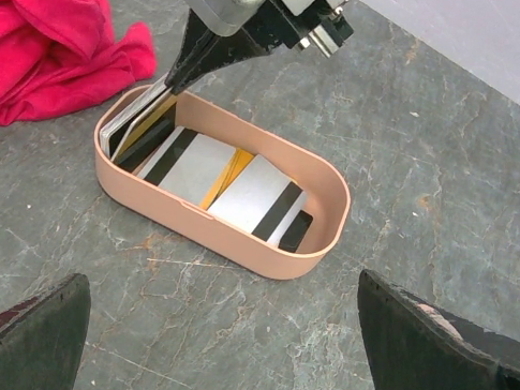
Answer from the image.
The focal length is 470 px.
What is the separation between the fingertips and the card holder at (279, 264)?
The card holder at (279, 264) is 17.0 centimetres away.
